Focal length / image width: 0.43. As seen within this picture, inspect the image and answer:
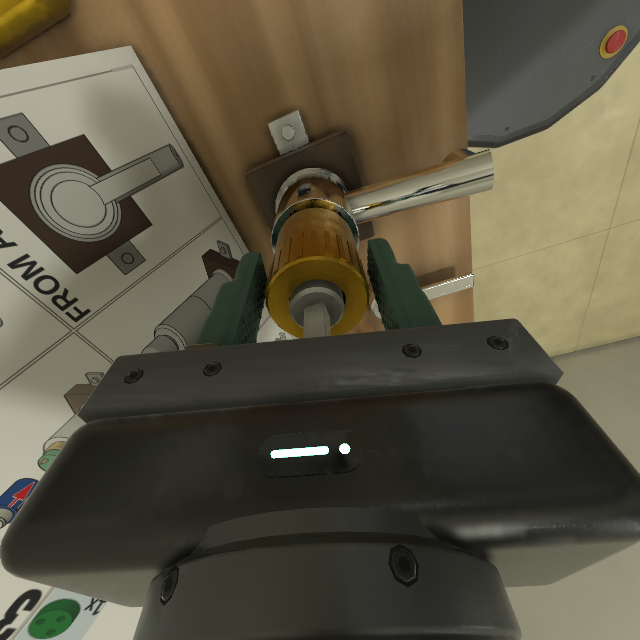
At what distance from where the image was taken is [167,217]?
20.3 cm

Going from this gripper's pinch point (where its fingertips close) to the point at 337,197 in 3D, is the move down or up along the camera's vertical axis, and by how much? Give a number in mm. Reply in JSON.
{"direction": "up", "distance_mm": 41}

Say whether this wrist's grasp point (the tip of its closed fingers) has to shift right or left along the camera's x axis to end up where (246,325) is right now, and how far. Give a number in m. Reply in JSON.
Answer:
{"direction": "left", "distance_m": 0.027}

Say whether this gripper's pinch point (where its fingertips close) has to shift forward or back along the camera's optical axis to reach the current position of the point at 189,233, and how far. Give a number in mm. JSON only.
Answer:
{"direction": "forward", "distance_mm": 56}

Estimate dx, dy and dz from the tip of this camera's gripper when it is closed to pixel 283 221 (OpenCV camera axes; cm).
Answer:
(-1.9, -2.5, 0.8)

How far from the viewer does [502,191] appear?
0.996 m

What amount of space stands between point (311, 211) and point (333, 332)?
6.7 centimetres

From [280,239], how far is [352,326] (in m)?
0.058

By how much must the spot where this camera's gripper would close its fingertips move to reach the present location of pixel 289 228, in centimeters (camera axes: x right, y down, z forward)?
(-1.3, -1.5, -1.2)

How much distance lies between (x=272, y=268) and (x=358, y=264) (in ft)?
0.127

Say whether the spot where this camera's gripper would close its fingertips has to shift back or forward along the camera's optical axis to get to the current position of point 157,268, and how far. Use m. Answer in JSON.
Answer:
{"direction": "forward", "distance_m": 0.039}

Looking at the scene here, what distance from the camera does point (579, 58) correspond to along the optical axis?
59.3 centimetres

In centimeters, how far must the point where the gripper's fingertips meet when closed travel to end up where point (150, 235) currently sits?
11.9

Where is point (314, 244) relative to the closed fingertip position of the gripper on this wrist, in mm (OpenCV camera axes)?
(0, 0, -38)

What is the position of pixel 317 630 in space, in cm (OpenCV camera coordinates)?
(0.0, 3.3, 3.1)

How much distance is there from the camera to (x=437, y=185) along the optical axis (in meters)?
0.170

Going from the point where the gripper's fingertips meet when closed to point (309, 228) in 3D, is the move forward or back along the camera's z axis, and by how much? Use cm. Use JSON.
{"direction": "back", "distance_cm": 2.2}

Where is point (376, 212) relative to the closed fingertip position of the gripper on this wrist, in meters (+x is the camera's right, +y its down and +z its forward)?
(0.039, -0.037, 0.027)

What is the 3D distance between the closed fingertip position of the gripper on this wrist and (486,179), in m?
0.106

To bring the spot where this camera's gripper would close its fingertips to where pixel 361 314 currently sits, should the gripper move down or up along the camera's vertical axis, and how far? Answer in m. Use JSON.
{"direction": "down", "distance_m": 0.030}
